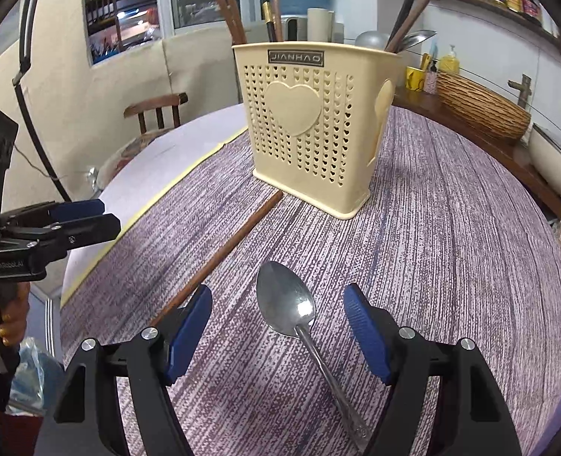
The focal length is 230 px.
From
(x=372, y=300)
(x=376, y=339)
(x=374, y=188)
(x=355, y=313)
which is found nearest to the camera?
(x=376, y=339)

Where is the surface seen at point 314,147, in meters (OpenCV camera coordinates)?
(0.029, -0.068, 0.187)

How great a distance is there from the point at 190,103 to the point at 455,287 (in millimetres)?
1038

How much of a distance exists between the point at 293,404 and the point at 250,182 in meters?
0.225

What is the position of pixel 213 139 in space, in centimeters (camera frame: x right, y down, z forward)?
(-11.0, -14.6, 35.0)

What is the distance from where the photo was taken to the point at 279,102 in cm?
17.5

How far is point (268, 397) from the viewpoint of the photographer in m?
0.114

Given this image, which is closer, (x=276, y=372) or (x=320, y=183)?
(x=276, y=372)

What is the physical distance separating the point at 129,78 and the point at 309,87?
2.912 ft

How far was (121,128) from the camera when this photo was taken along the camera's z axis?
699 mm

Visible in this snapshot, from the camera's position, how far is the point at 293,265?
0.596ft

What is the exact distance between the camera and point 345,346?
0.136m

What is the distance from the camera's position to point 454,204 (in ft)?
0.746

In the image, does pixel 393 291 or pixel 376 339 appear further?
pixel 393 291

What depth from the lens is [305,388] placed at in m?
0.118

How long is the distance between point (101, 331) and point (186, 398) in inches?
3.83

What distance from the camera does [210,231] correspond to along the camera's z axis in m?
0.211
